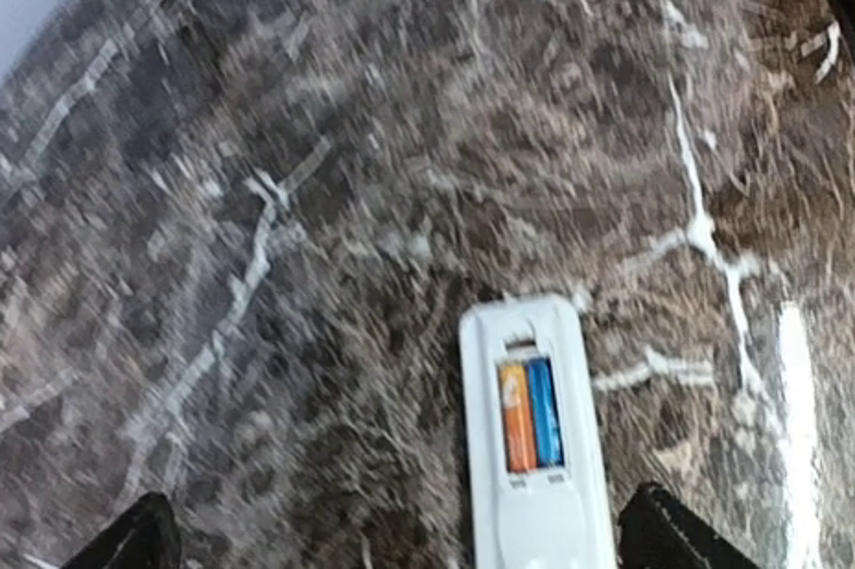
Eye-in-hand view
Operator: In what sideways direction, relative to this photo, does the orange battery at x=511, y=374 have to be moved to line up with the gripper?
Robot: Left
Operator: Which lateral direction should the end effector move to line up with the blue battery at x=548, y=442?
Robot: Right
